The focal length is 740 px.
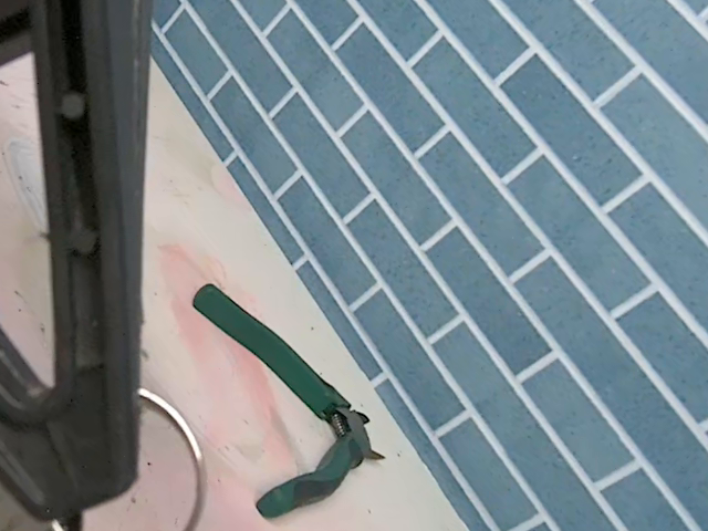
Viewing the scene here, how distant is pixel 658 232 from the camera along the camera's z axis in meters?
0.62

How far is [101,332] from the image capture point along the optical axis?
88mm

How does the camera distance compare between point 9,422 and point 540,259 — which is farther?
point 540,259

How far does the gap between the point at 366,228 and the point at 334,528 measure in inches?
11.51

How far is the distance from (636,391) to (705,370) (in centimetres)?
4.5

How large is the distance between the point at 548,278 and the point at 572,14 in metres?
0.19

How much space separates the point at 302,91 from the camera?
0.72m

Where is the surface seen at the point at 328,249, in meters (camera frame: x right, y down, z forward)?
(-0.029, -0.012, 0.710)

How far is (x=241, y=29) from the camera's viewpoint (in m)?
0.74

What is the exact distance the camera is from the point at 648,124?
0.62 meters

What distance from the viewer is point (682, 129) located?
0.61 m

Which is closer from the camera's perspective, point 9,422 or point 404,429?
point 9,422

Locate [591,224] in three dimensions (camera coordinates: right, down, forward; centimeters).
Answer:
(17.0, -2.8, 63.4)

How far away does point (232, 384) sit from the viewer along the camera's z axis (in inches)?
18.70

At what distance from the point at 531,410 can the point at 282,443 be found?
246 mm

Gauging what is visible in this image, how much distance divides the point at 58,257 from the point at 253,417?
0.40m

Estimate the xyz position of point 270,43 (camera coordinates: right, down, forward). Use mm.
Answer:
(-85, -199, 732)

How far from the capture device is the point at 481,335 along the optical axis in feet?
2.17

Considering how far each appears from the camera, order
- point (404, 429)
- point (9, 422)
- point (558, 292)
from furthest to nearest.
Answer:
1. point (404, 429)
2. point (558, 292)
3. point (9, 422)

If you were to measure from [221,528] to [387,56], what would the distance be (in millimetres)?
440

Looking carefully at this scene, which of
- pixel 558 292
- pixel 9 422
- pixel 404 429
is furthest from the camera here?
pixel 404 429

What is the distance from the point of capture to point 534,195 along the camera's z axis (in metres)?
0.65
